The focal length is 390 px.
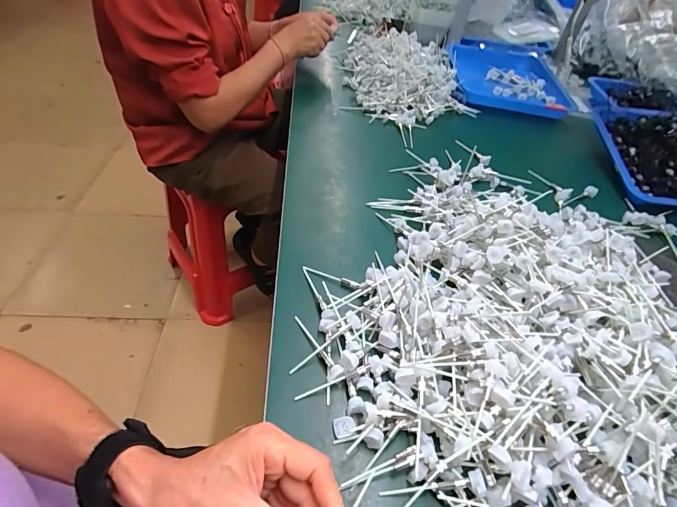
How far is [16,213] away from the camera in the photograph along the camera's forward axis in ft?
5.25

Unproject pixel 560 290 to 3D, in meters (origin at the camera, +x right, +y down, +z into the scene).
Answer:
(0.238, 0.040, 0.415)

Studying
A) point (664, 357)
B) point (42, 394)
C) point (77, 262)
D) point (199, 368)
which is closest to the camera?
point (42, 394)

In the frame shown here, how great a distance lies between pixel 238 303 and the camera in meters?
1.36

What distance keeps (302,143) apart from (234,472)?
0.56m

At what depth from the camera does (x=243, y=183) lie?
2.772 feet

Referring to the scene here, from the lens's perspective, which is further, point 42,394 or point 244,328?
point 244,328

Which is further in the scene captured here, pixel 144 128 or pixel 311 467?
pixel 144 128

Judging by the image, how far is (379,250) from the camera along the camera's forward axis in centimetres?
52.4

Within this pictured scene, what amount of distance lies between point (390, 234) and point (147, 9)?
55.6 cm

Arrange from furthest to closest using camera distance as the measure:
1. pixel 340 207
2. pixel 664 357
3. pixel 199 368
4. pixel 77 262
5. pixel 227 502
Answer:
pixel 77 262 > pixel 199 368 > pixel 340 207 > pixel 664 357 > pixel 227 502

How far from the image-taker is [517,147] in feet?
2.90

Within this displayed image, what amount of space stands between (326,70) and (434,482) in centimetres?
97.4

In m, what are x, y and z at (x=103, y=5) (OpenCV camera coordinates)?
(-0.403, -0.426, 0.665)

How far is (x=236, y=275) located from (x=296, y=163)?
66.6cm

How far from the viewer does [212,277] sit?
1.23 metres

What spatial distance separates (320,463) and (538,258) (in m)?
0.35

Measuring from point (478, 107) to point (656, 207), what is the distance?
41.1cm

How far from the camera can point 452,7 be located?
1.17 meters

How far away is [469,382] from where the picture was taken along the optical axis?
1.106ft

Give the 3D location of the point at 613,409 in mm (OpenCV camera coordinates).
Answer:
(251, 143, 352)

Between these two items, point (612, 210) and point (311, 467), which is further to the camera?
point (612, 210)

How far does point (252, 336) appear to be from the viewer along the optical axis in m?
1.25
